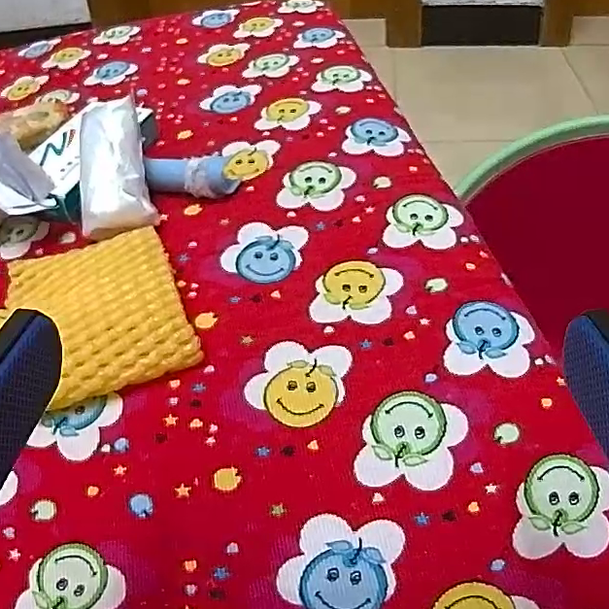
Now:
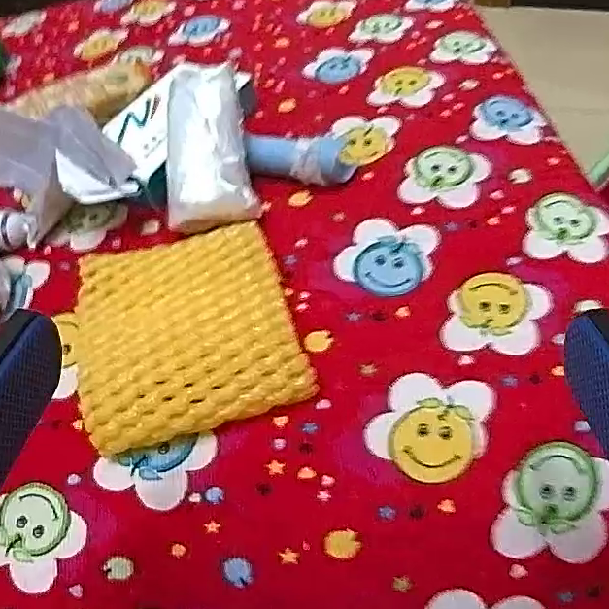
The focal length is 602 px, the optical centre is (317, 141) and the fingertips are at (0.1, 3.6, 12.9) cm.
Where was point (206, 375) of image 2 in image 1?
[111, 344]
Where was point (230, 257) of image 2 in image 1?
[131, 253]
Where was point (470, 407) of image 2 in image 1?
[332, 366]
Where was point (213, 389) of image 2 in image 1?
[116, 355]
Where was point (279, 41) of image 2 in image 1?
[180, 80]
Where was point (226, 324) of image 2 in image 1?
[127, 304]
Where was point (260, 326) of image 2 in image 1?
[154, 304]
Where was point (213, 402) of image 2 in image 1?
[117, 366]
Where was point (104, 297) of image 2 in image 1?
[28, 290]
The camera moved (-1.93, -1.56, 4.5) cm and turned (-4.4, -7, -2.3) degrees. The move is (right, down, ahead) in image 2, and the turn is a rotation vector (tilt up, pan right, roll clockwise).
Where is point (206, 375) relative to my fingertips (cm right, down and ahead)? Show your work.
Same point in image 1: (111, 344)
Lens distortion: large, but it has little effect on this depth
Without the rotation = (111, 344) rotated by (4.4, 7, 2.3) degrees = (187, 281)
Parallax in y = 281 - 375 = -94 px
Pixels from centre = 281 - 141 = 140 px
Depth = (focal length * move down - pixels from centre * move ahead) / parallax = (602 * (-1.56) - 140 * 4.5) / (-94) = (-939.12 - 630) / (-94) = -1569.12 / (-94) = 16.7 cm
Right of the camera ~ -3.3 cm
Down from the camera ~ 6.9 cm
Offset = (right, down, depth) - fingertips = (-3.3, 6.9, 16.7) - (0.1, 3.6, 12.9) = (-3.4, 3.3, 3.8) cm
Between the fingers? no
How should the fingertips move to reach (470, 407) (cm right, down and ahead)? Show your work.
Same point in image 1: (332, 366)
Lens distortion: too large to triangulate
Depth by eye ~ 17.0 cm
Right of the camera ~ 4.8 cm
Down from the camera ~ 8.3 cm
Offset = (right, down, depth) - fingertips = (4.8, 8.3, 17.0) - (0.1, 3.6, 12.9) = (4.7, 4.7, 4.1) cm
Between the fingers? no
